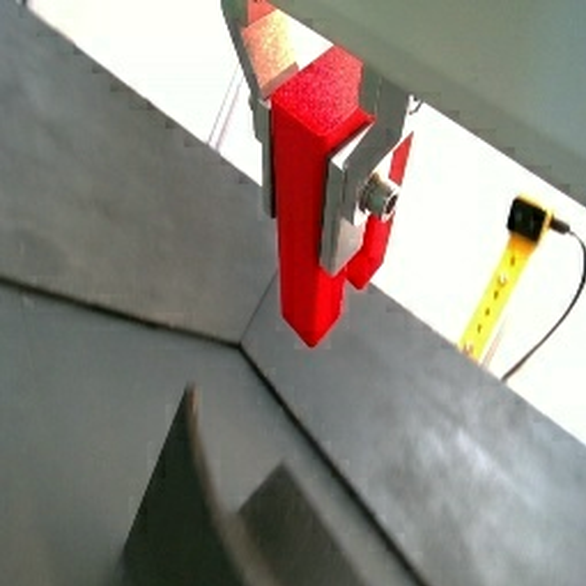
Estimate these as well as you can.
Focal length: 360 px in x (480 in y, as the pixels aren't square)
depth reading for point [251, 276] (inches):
20.5
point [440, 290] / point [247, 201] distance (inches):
12.4
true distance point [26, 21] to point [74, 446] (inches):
12.5
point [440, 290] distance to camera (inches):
22.2
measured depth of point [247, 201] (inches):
21.2
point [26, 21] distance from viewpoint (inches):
13.3
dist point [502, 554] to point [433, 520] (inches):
2.2
